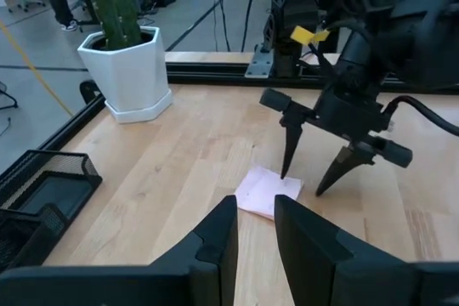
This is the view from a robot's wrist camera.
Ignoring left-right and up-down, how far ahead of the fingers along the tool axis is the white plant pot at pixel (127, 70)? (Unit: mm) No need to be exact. The white plant pot at pixel (127, 70) is 374 millimeters ahead.
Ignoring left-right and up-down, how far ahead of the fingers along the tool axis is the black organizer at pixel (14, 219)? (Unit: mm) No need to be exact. The black organizer at pixel (14, 219) is 179 millimeters ahead.
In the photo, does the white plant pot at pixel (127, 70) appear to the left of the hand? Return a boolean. True
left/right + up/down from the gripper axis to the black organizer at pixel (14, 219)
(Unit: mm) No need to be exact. The in-plane displacement from the gripper axis to the black organizer at pixel (14, 219) amounts to 264 millimeters to the left and 125 millimeters down.
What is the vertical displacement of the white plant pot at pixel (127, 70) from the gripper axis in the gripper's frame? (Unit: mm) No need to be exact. You need 33 millimeters up.
